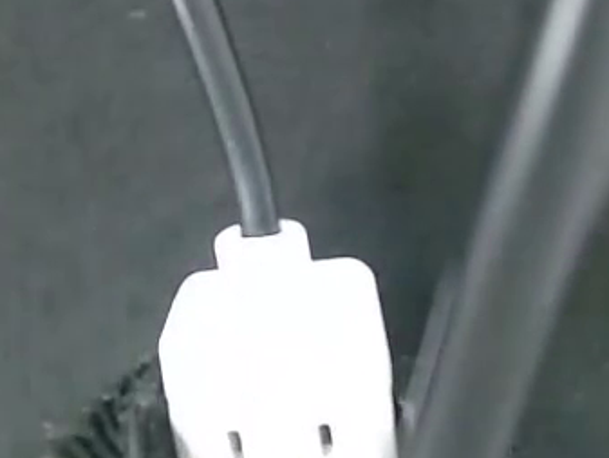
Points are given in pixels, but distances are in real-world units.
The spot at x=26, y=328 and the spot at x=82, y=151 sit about 3.5cm from each other.
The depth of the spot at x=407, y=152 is 14.6cm.
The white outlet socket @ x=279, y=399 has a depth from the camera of 10.7cm.
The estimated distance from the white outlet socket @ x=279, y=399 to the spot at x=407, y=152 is 5.7cm.
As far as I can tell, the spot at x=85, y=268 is 15.3cm from the camera.
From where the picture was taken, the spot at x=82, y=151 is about 15.0cm away.
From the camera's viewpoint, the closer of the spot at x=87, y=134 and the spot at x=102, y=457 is the spot at x=102, y=457.
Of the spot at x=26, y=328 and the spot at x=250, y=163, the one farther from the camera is the spot at x=26, y=328.
